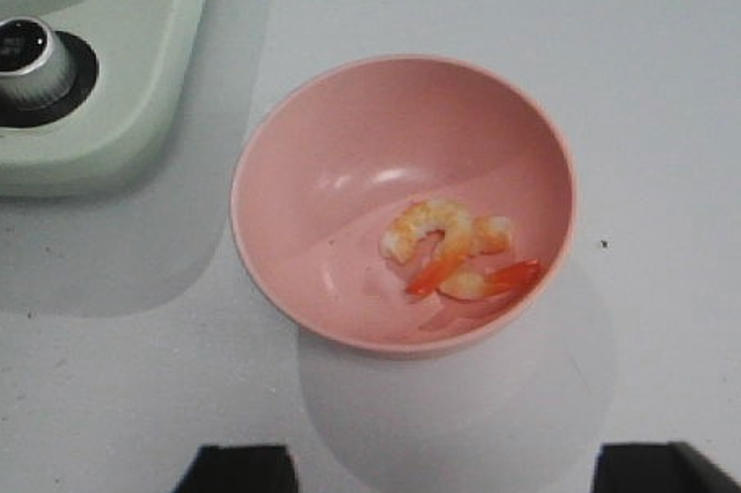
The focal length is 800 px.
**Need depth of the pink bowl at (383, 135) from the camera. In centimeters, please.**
About 35.9 centimeters from the camera.

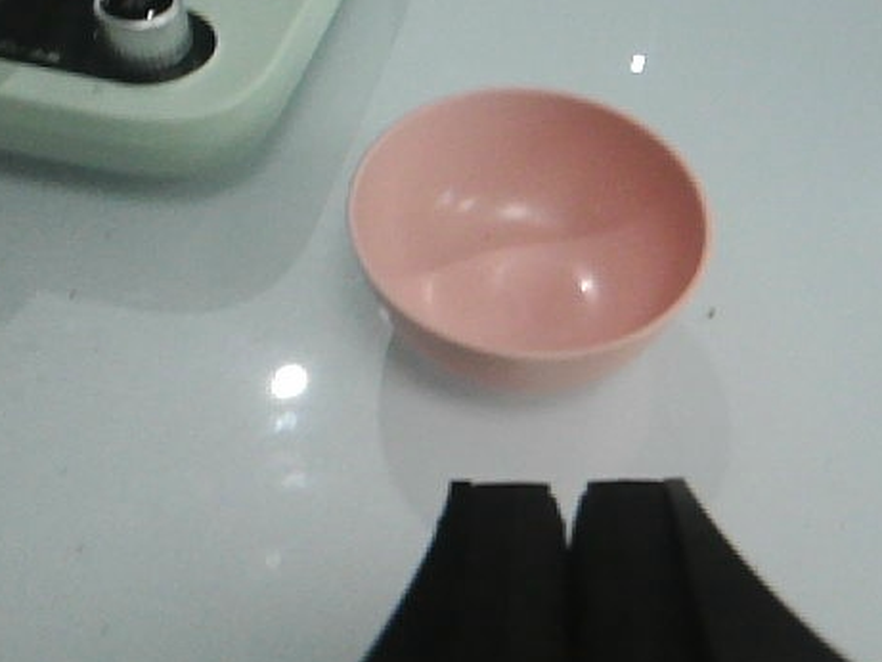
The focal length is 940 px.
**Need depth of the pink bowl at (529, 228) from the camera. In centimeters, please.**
About 40.8 centimeters from the camera.

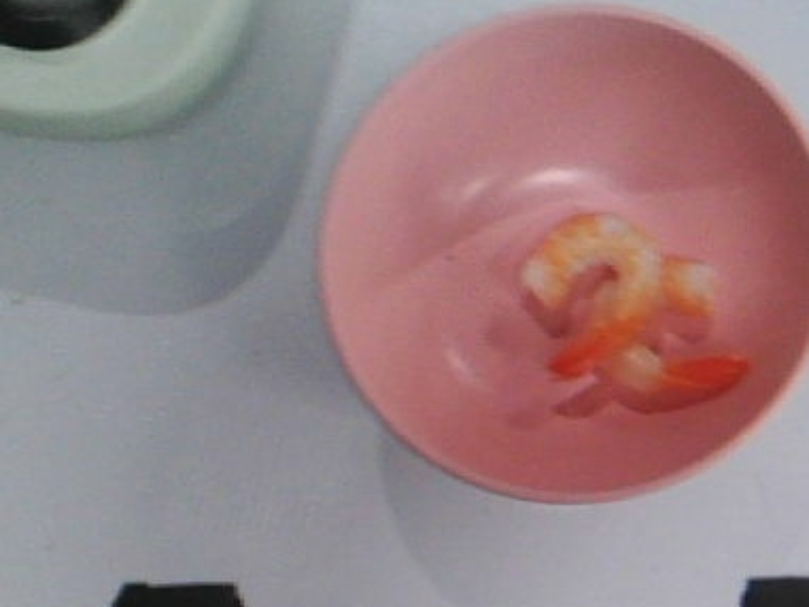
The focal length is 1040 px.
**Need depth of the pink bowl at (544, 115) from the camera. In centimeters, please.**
About 31.1 centimeters from the camera.

